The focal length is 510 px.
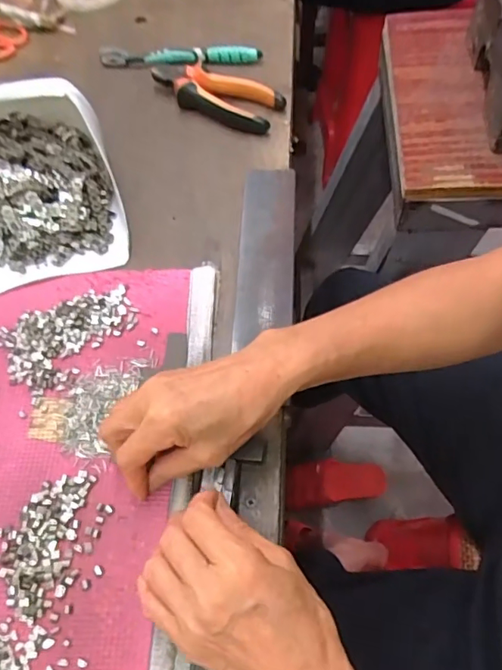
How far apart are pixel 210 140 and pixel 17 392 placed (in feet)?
1.063

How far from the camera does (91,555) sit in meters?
0.339

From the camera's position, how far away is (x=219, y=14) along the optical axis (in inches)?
26.83

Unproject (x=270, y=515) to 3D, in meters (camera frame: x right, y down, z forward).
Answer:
(0.014, 0.131, 0.358)

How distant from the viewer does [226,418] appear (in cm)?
31.2

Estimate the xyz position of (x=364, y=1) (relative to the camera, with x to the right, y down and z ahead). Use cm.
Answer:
(23.4, -68.2, 113.0)

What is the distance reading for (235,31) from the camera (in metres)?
0.680

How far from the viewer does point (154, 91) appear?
1.955ft

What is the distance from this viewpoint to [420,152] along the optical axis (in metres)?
0.571

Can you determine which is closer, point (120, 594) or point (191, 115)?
point (120, 594)

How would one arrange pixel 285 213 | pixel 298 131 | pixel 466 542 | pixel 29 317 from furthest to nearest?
pixel 298 131, pixel 466 542, pixel 285 213, pixel 29 317

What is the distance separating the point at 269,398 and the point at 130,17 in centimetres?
57.3

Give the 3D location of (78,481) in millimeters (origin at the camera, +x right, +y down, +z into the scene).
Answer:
(-126, 108, 364)

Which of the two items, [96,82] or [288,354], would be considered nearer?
[288,354]

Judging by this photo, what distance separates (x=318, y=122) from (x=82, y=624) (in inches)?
59.65

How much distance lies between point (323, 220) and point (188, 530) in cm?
79.8

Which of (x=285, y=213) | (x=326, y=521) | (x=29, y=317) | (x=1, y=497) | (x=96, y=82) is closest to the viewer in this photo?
(x=1, y=497)

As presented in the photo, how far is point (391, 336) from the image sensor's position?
1.130 feet

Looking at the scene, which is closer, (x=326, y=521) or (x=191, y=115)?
(x=191, y=115)

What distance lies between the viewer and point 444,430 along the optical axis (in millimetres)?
543

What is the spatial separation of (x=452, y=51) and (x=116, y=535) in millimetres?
665

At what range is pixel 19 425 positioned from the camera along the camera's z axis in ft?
1.292

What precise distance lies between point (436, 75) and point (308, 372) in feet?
1.586
